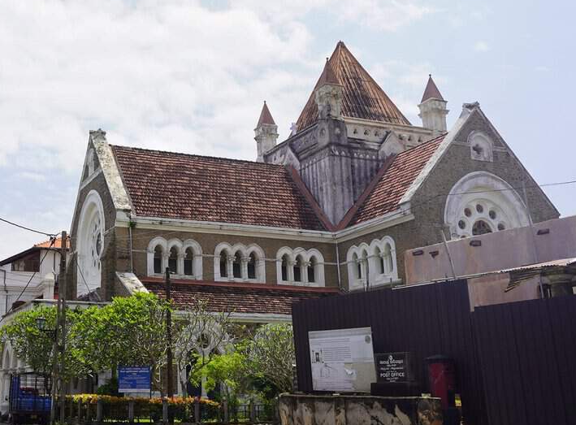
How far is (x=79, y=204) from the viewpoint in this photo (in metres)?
38.7

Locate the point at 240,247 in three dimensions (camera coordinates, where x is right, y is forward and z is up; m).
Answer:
(-2.18, 35.98, -1.62)

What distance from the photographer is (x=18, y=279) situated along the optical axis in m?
69.1

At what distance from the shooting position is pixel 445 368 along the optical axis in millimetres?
17553

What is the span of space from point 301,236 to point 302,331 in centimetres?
1513

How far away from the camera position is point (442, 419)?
53.9ft

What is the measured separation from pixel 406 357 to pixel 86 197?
23494mm

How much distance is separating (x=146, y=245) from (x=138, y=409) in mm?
9528

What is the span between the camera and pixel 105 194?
34.8 m

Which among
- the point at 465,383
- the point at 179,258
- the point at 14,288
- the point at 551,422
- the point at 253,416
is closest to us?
the point at 551,422

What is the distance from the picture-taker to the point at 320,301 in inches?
852

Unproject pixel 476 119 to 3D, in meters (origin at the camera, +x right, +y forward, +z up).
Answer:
(8.90, 36.94, 4.41)

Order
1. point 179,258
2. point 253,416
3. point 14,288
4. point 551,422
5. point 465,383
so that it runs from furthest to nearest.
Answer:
point 14,288 → point 179,258 → point 253,416 → point 465,383 → point 551,422

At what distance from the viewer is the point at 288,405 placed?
1981 cm

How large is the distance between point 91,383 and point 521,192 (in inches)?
843

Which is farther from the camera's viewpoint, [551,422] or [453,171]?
[453,171]

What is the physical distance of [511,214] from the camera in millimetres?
36753

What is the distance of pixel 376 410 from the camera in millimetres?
16998

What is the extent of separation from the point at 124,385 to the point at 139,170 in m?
13.3

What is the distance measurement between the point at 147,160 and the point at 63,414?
14.0 m

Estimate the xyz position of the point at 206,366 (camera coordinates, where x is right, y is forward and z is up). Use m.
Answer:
(-2.88, 27.47, -5.44)

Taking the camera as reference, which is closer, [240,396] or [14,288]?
[240,396]

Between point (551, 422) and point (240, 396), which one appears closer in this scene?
point (551, 422)
